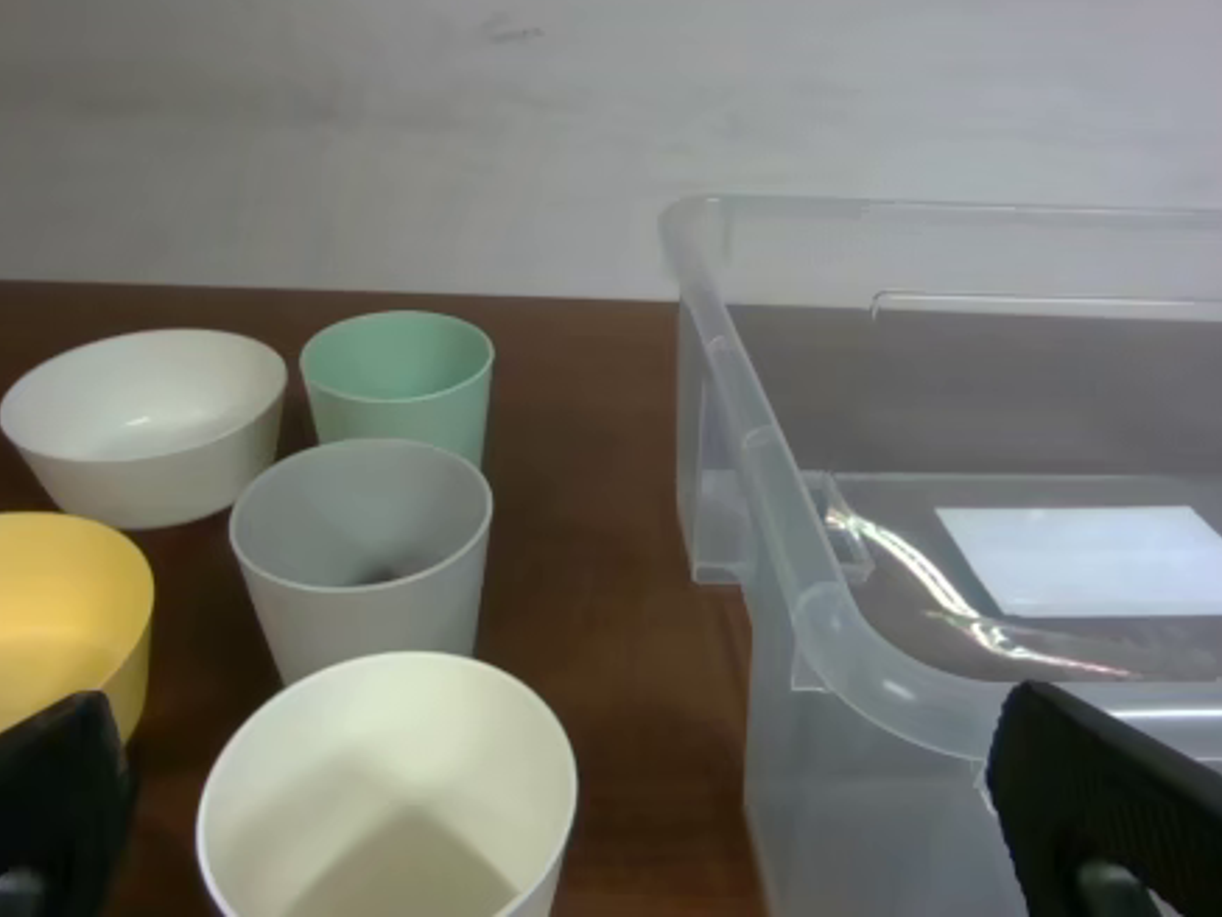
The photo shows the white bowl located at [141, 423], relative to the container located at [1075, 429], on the left.
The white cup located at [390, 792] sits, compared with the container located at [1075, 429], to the left in the photo.
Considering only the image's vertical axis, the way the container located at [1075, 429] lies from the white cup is up.
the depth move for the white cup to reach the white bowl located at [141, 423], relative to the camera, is farther
